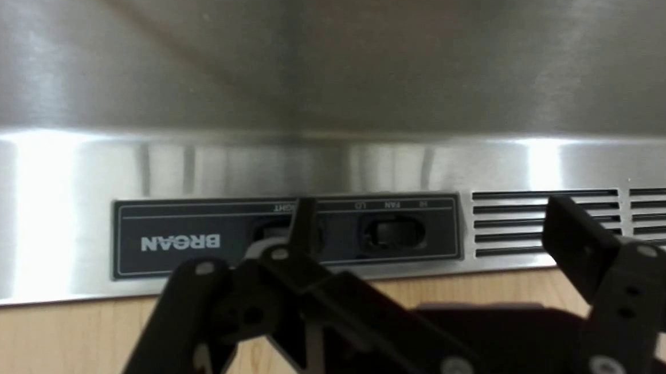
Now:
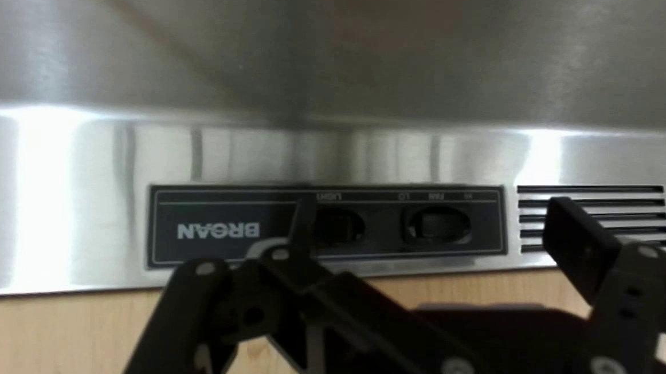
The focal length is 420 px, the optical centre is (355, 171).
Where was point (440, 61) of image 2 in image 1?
[383, 82]
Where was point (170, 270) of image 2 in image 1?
[136, 280]
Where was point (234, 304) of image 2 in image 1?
on the gripper
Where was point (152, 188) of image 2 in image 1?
[115, 203]
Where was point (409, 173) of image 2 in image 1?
[366, 183]
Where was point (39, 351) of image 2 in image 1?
[14, 358]
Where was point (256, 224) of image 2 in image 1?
[217, 236]
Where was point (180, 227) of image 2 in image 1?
[144, 240]
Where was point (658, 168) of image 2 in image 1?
[616, 172]
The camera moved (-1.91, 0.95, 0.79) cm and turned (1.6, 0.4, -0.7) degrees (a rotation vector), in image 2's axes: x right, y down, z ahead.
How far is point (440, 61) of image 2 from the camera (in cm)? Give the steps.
Same point in image 1: (383, 82)
Lens distortion: small
With the camera's turn undone = (383, 82) rotated by (-1.6, -0.4, 0.7) degrees = (381, 95)
Parallax in x = 381 - 440 = -59 px
Pixels from centre = 381 - 355 = 26 px
Depth = (focal length × move right - pixels from centre × move ahead) / parallax = (420 × (-1.91) - 26 × 0.79) / (-59) = (-802.2 - 20.54) / (-59) = -822.74 / (-59) = 13.9 cm
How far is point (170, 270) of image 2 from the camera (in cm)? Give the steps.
Same point in image 1: (136, 280)
Lens distortion: small
With the camera's turn undone = (136, 280) rotated by (-1.6, -0.4, 0.7) degrees = (129, 290)
Parallax in x = 129 - 170 = -41 px
Pixels from centre = 129 - 355 = -226 px
Depth = (focal length × move right - pixels from centre × move ahead) / parallax = (420 × (-1.91) - (-226) × 0.79) / (-41) = (-802.2 - (-178.54)) / (-41) = -623.66 / (-41) = 15.2 cm
